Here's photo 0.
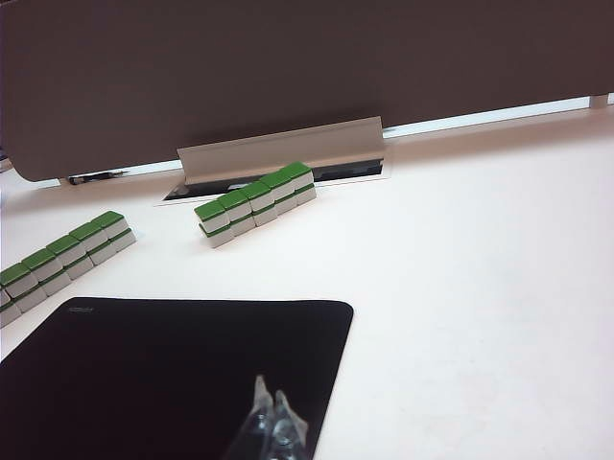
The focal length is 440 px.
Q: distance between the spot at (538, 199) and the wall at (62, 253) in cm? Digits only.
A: 58.1
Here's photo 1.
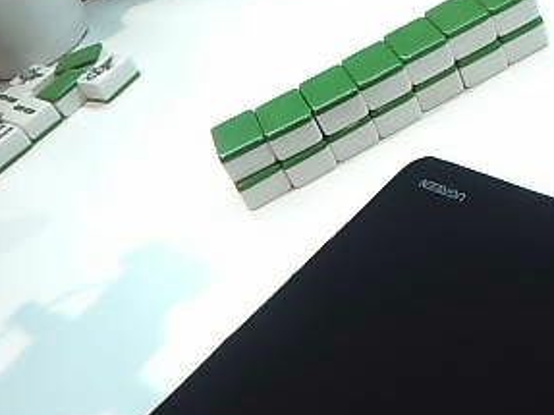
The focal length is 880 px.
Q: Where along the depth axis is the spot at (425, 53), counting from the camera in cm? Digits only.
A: 55.6
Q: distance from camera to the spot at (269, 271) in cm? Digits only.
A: 52.7
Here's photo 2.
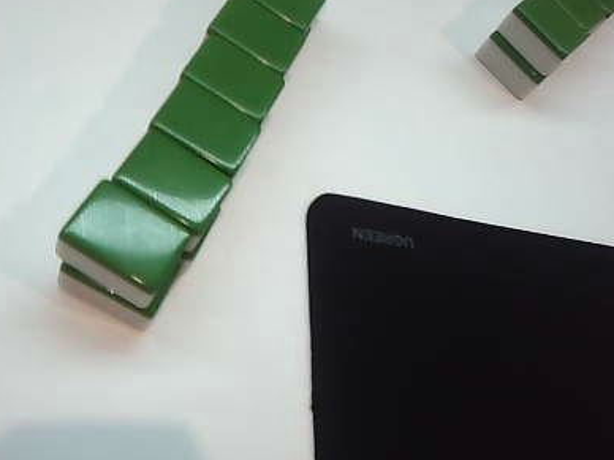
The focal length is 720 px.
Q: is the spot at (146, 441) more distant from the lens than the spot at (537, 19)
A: No.
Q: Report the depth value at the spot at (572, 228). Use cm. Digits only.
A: 44.3
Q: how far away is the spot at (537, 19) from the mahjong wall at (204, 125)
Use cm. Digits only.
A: 24.1
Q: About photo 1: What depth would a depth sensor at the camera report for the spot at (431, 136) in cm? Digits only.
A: 55.9
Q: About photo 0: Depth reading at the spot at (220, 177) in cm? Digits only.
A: 77.8
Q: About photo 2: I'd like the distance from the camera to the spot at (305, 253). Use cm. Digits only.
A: 36.3
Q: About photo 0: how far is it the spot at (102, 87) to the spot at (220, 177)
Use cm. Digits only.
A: 25.7
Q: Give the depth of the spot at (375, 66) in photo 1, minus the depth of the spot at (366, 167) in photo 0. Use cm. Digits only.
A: -11.0
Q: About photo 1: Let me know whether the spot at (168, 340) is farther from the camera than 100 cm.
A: No.
